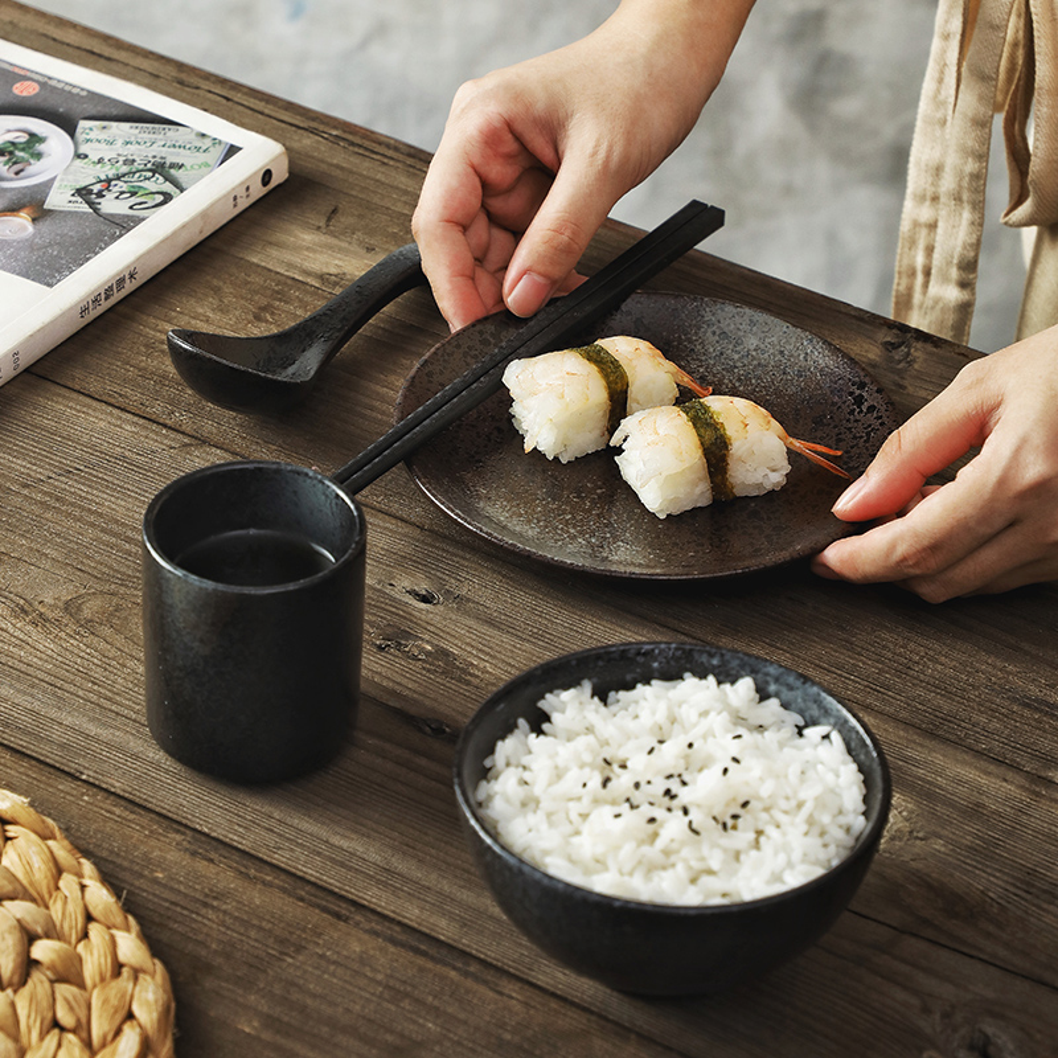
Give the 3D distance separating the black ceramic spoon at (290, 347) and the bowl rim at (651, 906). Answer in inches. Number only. 13.7
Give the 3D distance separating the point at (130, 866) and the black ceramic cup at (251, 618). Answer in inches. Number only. 3.7
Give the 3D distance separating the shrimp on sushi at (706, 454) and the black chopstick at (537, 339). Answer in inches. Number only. 4.0
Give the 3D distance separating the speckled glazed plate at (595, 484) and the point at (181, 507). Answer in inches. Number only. 7.8
